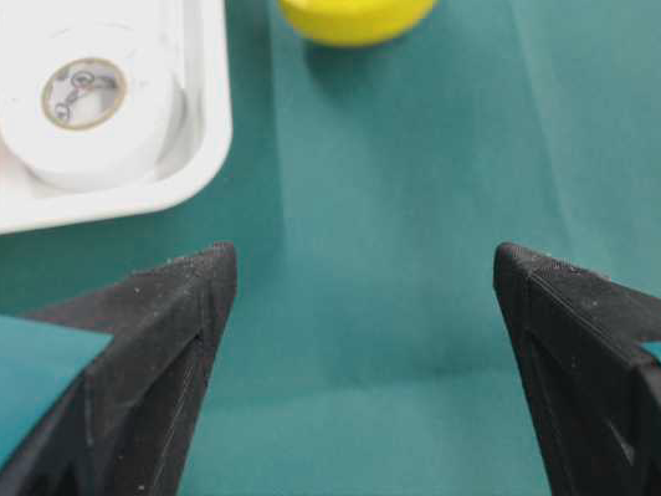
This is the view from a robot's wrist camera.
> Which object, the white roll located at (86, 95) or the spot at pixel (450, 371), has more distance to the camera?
The white roll located at (86, 95).
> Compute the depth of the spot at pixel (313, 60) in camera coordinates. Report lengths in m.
Around 0.334 m.
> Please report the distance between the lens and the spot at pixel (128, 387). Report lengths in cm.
Around 9.2 cm.
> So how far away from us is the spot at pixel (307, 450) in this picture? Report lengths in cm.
Around 26.7 cm.
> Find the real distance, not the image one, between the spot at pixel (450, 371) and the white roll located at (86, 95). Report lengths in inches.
Around 7.4 in.
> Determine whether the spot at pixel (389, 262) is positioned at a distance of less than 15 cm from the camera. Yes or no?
No.
